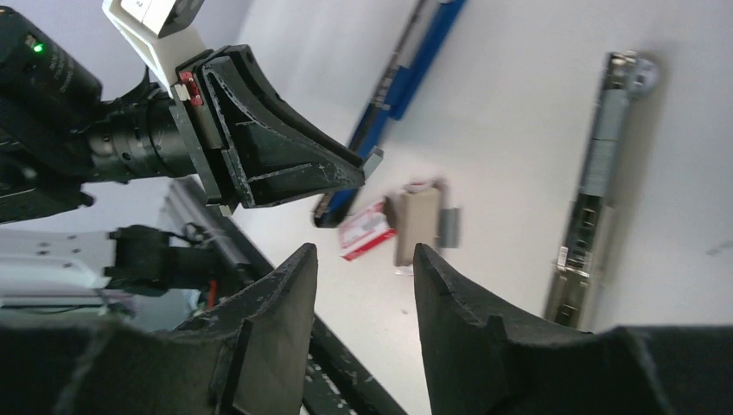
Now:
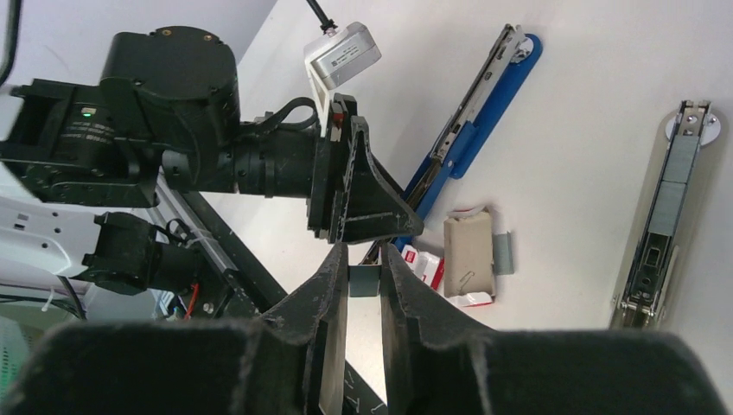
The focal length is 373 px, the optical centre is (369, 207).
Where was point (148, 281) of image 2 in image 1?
[168, 283]
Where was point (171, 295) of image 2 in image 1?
[197, 292]
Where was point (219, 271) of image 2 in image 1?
[231, 267]
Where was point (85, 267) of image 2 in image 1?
[109, 278]
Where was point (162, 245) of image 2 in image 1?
[177, 249]
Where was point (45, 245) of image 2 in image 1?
[68, 265]
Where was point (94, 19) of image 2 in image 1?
[90, 50]
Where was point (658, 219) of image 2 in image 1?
[590, 179]
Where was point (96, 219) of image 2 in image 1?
[110, 235]
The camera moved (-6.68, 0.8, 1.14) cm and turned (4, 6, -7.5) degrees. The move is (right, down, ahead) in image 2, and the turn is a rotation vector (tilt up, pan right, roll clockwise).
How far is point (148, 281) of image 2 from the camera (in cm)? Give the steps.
Same point in image 1: (168, 283)
Lens distortion: small
Without the rotation = (168, 283) rotated by (-4, -6, 7.5) degrees = (100, 285)
Parallax in x = 100 - 148 = -48 px
Pixels from centre = 100 - 369 = -269 px
Depth = (focal length · move right - pixels from centre · move ahead) / parallax = (373 · (-6.68) - (-269) · 1.14) / (-48) = (-2491.64 - (-306.66)) / (-48) = -2184.98 / (-48) = 45.5 cm
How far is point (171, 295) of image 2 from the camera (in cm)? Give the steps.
Same point in image 1: (197, 292)
Lens distortion: small
Without the rotation = (197, 292) rotated by (-4, -6, 7.5) degrees = (131, 298)
Parallax in x = 131 - 171 = -40 px
Pixels from centre = 131 - 369 = -238 px
Depth = (focal length · move right - pixels from centre · move ahead) / parallax = (373 · (-6.68) - (-238) · 1.14) / (-40) = (-2491.64 - (-271.32)) / (-40) = -2220.32 / (-40) = 55.5 cm
